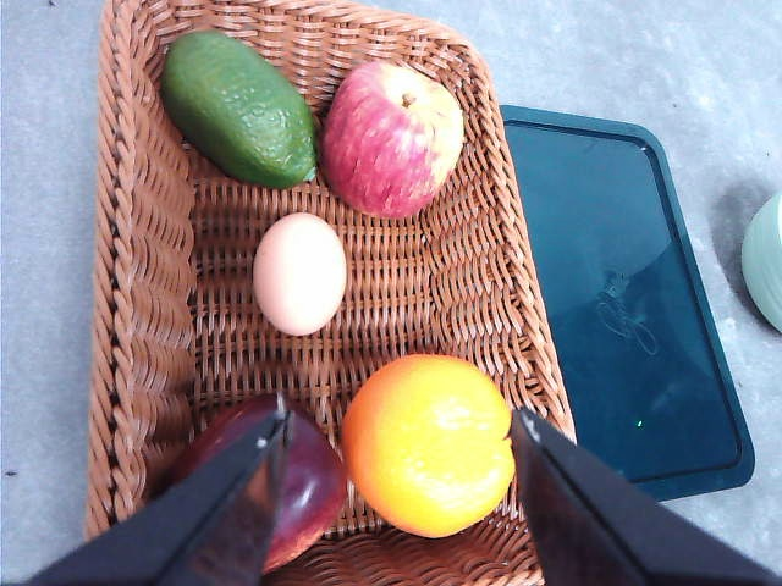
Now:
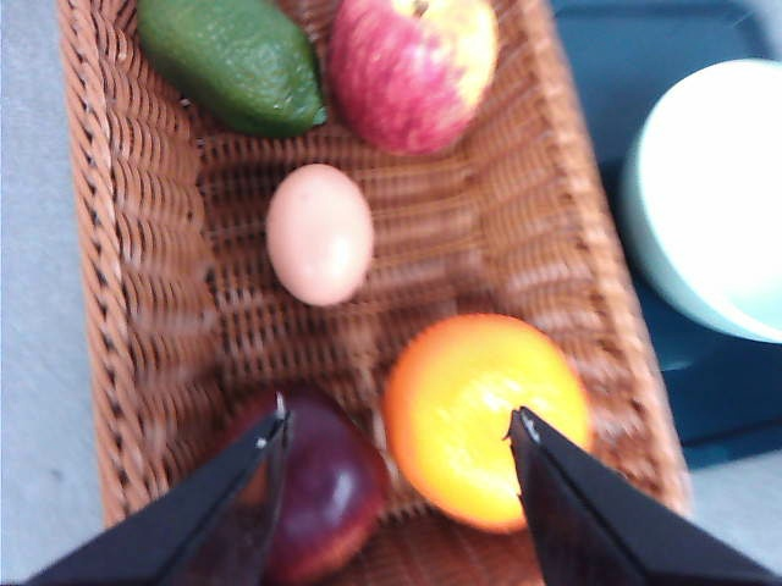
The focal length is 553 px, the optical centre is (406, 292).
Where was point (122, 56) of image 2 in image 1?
[147, 99]
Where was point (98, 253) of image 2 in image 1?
[113, 261]
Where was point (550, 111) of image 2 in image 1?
[502, 196]
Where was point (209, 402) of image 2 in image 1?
[181, 413]
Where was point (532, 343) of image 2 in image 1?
[479, 379]
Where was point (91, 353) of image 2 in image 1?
[94, 347]
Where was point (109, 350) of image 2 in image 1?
[114, 346]
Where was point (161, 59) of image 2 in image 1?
[182, 106]
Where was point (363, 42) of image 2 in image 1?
[362, 119]
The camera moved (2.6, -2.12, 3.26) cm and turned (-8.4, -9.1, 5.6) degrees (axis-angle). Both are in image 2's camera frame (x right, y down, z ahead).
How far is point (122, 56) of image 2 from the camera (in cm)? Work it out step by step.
Match in image 1: (147, 99)
Lens distortion: small
With the camera's turn undone = (147, 99) rotated by (8.4, 9.1, -5.6) degrees = (215, 41)
Parallax in x = 215 − 122 = 93 px
Pixels from centre = 215 − 406 = -191 px
Depth = (focal length × move right − pixels from centre × move ahead) ÷ parallax = (553 × 2.6 − (-191) × 3.26) ÷ 93 = (1437.8 − (-622.66)) ÷ 93 = 2060.46 ÷ 93 = 22.2 cm
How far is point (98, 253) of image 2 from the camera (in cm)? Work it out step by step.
Match in image 1: (113, 261)
Lens distortion: small
With the camera's turn undone = (113, 261) rotated by (8.4, 9.1, -5.6) degrees = (209, 207)
Parallax in x = 209 − 98 = 111 px
Pixels from centre = 209 − 406 = -197 px
Depth = (focal length × move right − pixels from centre × move ahead) ÷ parallax = (553 × 2.6 − (-197) × 3.26) ÷ 111 = (1437.8 − (-642.22)) ÷ 111 = 2080.02 ÷ 111 = 18.7 cm
